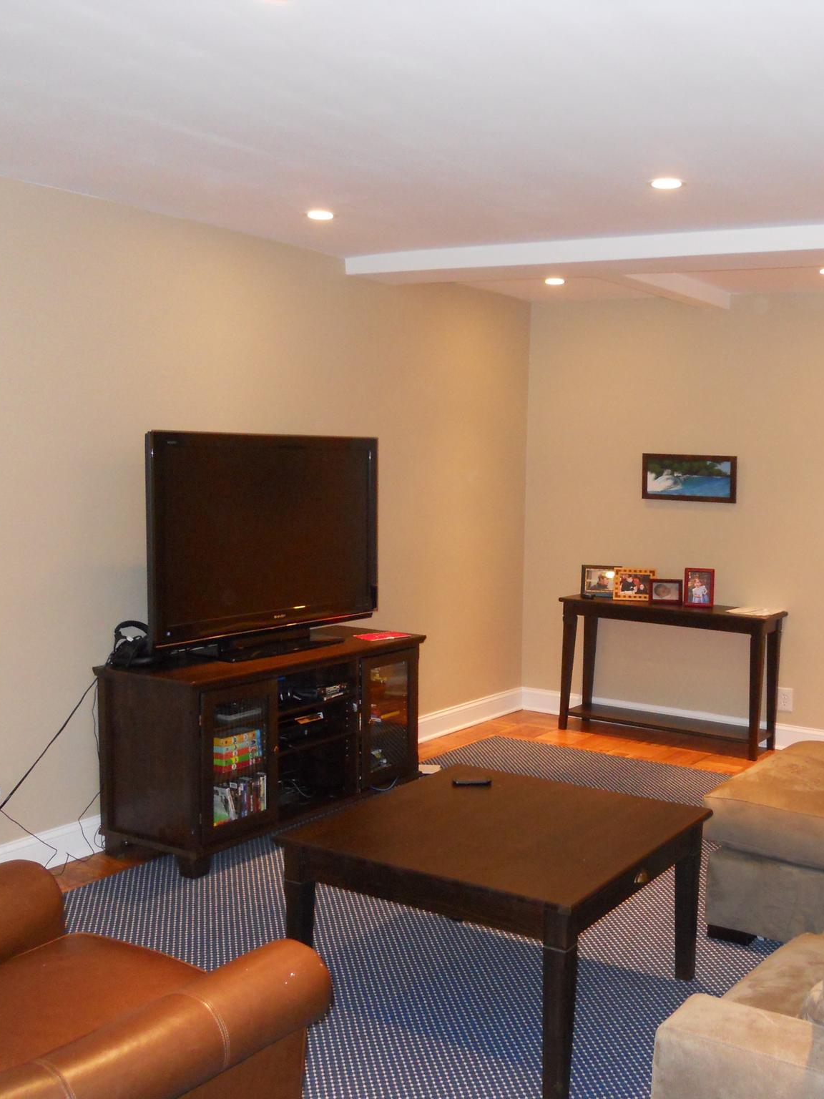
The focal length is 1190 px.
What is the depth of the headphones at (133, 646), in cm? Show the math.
Edges: (130, 619), (129, 666)
Real size ~ 17.5 cm
Apparent size = sqrt((130 - 129)**2 + (666 - 619)**2) = 47 px
Distance from the camera = focal length * real size / apparent size = 1190 * 17.5 / 47 = 443.1 cm
